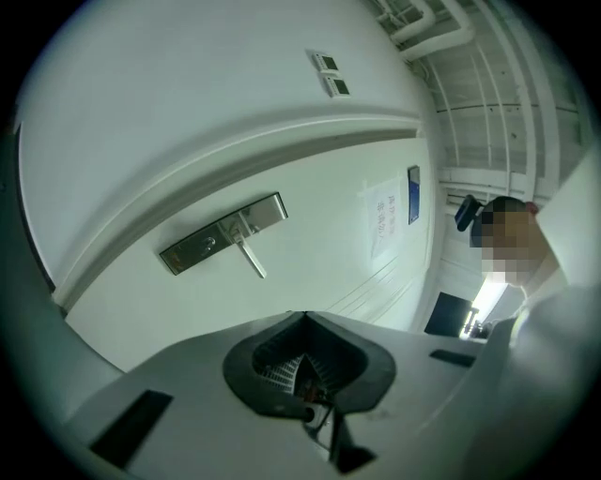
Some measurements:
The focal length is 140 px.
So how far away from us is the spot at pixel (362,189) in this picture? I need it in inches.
14.5 inches

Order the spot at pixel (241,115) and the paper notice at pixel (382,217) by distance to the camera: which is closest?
the spot at pixel (241,115)

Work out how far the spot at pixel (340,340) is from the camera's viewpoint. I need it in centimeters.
6.6 centimeters

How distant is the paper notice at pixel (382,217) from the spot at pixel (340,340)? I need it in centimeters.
45.4 centimeters

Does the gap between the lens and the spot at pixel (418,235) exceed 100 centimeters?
no

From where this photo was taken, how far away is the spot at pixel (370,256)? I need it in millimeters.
444 millimeters

